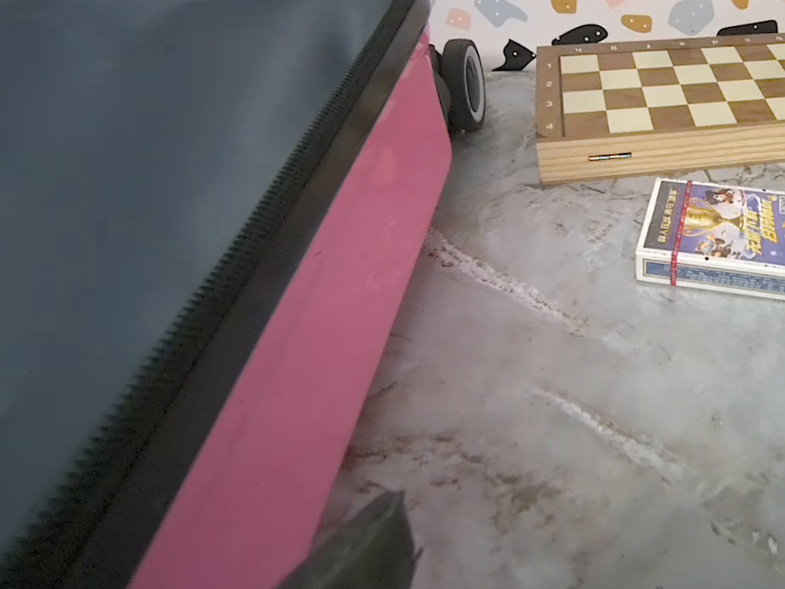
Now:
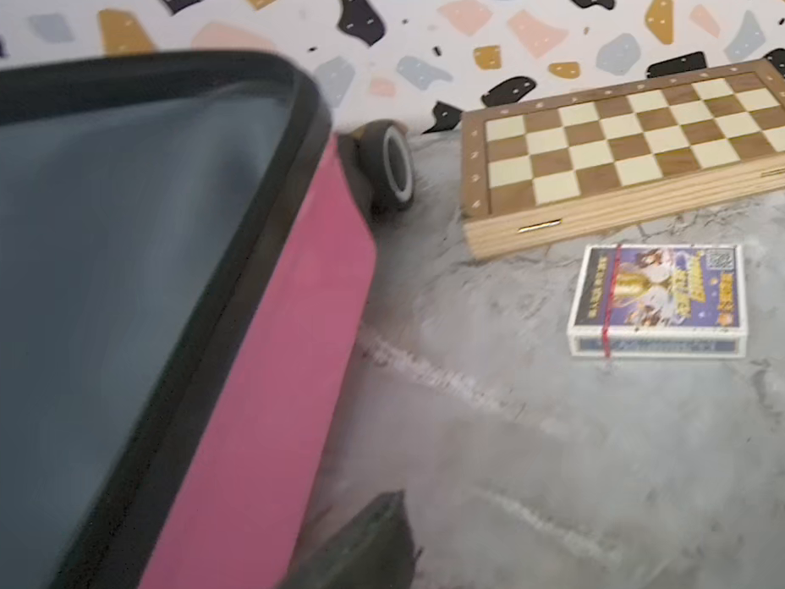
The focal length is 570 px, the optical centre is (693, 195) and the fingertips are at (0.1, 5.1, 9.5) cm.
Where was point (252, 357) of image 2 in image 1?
[329, 237]
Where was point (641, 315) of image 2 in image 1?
[711, 246]
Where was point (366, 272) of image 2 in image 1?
[442, 173]
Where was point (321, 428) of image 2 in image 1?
[388, 313]
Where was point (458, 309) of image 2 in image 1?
[524, 225]
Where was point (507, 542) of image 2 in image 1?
[567, 440]
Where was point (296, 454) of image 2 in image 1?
[364, 335]
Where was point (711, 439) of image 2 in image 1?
[777, 374]
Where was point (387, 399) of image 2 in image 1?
[451, 296]
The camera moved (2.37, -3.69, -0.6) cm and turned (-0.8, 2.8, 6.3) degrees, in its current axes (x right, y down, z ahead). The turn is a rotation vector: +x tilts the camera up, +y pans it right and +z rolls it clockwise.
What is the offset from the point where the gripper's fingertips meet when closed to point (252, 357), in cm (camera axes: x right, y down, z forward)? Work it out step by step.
Same point in image 1: (329, 237)
Lens distortion: small, but non-square pixels can throw off triangulation
Depth ≈ 19.1 cm
Right of the camera ≈ -14.8 cm
Down from the camera ≈ 5.1 cm
Offset = (right, down, depth) − fingertips = (-14.8, 5.1, 19.1) − (0.1, 5.1, 9.5) = (-14.9, 0.0, 9.6) cm
Is that point where the fingertips would close? no
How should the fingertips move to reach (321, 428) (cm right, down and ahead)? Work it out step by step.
Same point in image 1: (388, 313)
Lens distortion: small, but non-square pixels can throw off triangulation
Depth ≈ 22.9 cm
Right of the camera ≈ -15.0 cm
Down from the camera ≈ 8.7 cm
Offset = (right, down, depth) − fingertips = (-15.0, 8.7, 22.9) − (0.1, 5.1, 9.5) = (-15.1, 3.6, 13.4) cm
Is that point where the fingertips would close? no
